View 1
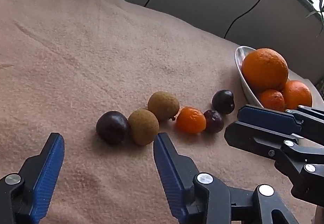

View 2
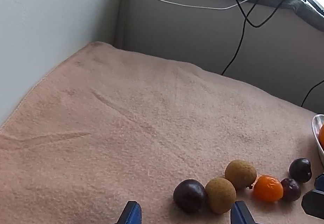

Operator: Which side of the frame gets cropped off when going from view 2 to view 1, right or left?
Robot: left
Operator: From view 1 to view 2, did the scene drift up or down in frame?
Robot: down
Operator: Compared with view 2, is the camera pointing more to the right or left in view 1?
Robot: right
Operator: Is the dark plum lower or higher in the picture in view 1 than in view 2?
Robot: higher
